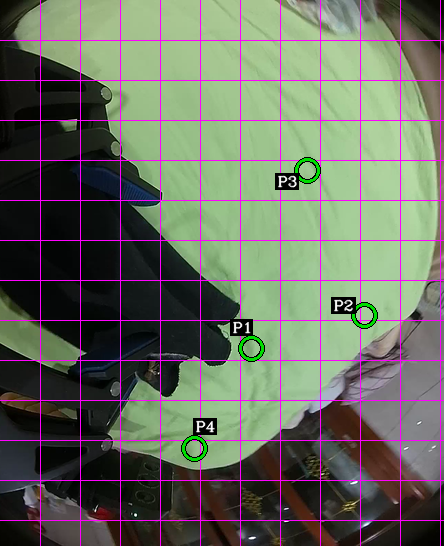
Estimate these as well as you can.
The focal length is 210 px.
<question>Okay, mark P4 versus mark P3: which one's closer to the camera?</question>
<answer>mark P3</answer>
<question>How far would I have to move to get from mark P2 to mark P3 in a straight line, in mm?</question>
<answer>301</answer>
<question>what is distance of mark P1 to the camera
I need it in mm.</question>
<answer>222</answer>
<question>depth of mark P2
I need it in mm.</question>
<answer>313</answer>
